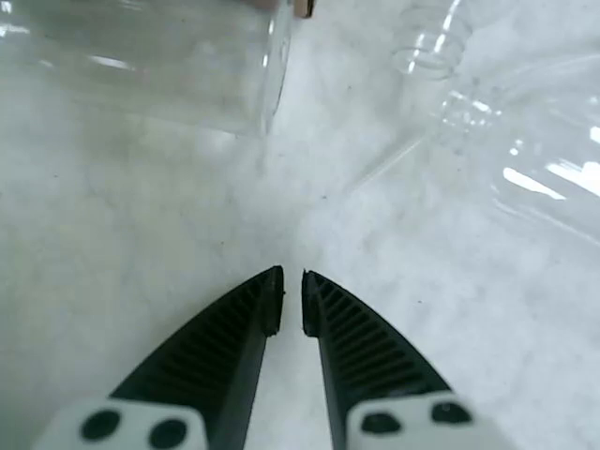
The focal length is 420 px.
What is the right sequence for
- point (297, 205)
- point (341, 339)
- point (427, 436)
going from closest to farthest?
1. point (427, 436)
2. point (341, 339)
3. point (297, 205)

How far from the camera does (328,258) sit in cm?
14.2

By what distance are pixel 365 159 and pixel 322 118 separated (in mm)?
20

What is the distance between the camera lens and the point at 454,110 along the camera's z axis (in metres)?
0.14

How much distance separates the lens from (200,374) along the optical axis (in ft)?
0.29

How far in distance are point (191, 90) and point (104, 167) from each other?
0.04m

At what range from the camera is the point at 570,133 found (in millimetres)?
143

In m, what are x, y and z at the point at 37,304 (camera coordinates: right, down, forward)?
(-0.088, 0.026, 0.139)

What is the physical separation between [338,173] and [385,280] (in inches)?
1.54

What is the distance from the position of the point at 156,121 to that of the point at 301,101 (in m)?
0.05

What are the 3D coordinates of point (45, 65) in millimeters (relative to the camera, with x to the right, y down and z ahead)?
(-85, -52, 138)

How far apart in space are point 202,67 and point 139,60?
2.1cm

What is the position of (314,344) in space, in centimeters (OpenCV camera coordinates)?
(0.3, 4.0, 14.2)

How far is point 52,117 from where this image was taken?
13.9 cm

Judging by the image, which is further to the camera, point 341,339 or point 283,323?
point 283,323

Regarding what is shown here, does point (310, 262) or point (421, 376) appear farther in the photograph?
point (310, 262)

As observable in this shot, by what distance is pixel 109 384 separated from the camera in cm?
14.1

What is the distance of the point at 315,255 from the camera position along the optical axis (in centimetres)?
14.1

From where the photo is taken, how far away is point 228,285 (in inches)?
5.55

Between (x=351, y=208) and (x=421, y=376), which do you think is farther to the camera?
(x=351, y=208)

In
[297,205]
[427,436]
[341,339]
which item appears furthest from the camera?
[297,205]

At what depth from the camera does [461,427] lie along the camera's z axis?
0.234 feet

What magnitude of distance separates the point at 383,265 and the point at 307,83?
0.215ft
